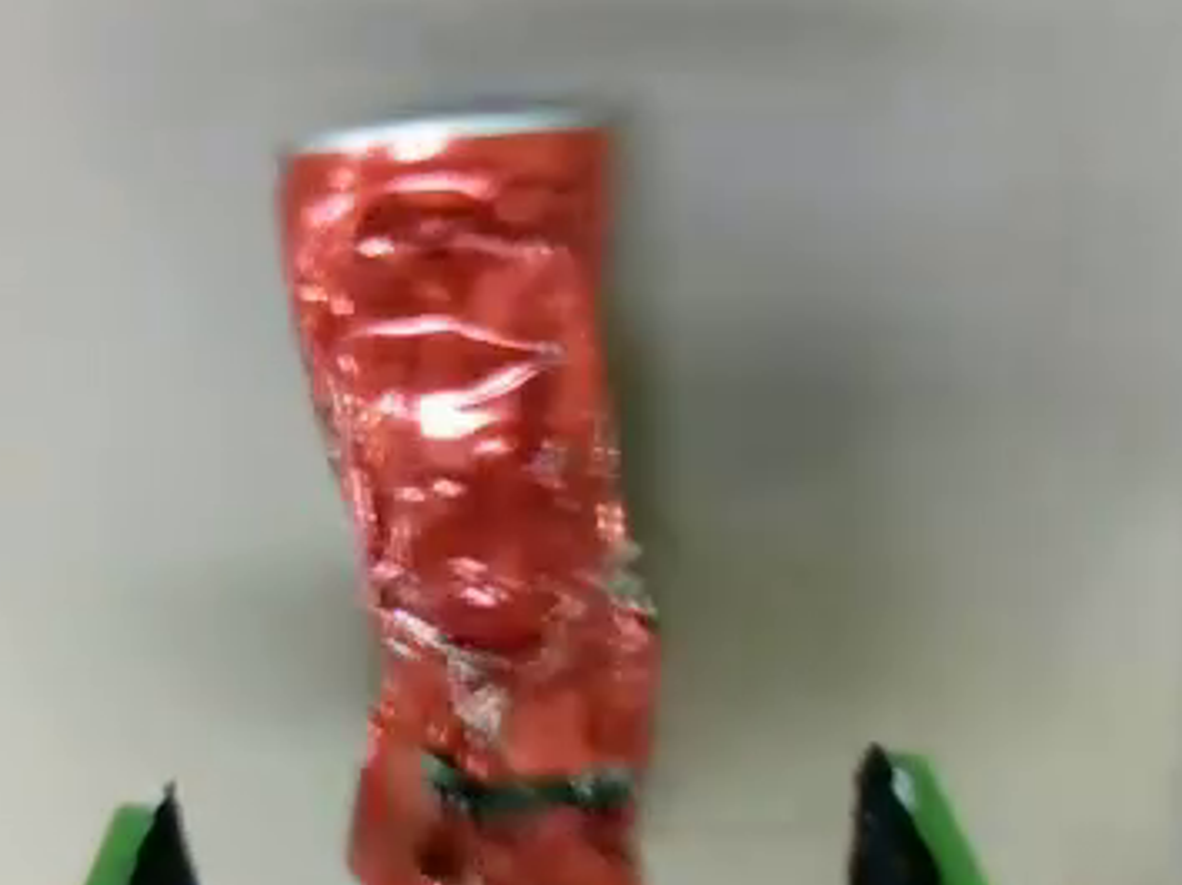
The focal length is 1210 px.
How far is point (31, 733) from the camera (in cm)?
22.1
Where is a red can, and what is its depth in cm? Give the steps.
Location: (475, 586)
Edges: (360, 548), (626, 521)
Apparent size = √((626 − 360)² + (548 − 521)²) = 267 px
Actual size ≈ 3.6 cm
Depth = focal length × actual size / apparent size = 1210 × 3.6 / 267 = 16.3 cm
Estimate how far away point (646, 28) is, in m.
0.182
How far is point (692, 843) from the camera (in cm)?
20.8
